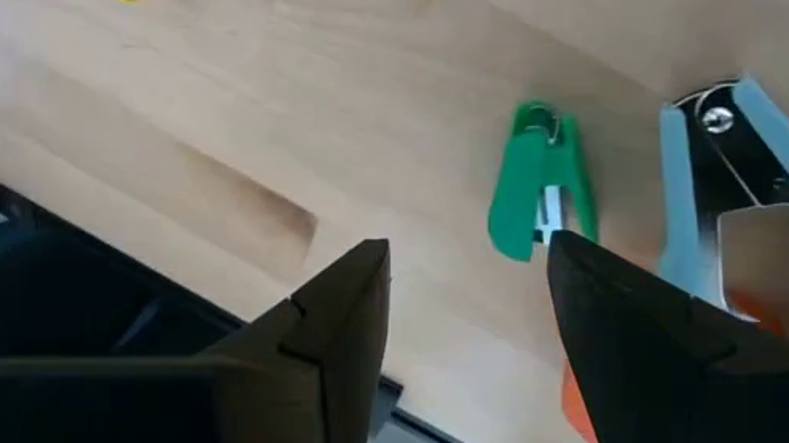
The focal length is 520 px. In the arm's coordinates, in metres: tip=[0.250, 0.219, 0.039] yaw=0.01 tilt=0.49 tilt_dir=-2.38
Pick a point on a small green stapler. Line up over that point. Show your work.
Small green stapler: pixel (539, 199)
Spot straight below the gripper: (494, 190)
Gap right in the image ≈ 0.010 m
Gap up in the image ≈ -0.001 m
Image right, in the arm's axes = (cos(yaw), sin(yaw)) = (cos(0.01), sin(0.01)) = (1.000, 0.010)
Image up, in the arm's axes = (-sin(yaw), cos(yaw)) = (-0.010, 1.000)
Move = gap right · image right + gap up · image up = 0.010 · (1.000, 0.010) + (-0.001) · (-0.010, 1.000) = (0.010, -0.001) m
New position = tip + move = (0.250, 0.219) + (0.010, -0.001) = (0.260, 0.218) m
Length of the move = √(0.010² + (-0.001)²) = 0.010 m
Already lined up (within 0.02 m)? 0.010 < 0.02, so yes
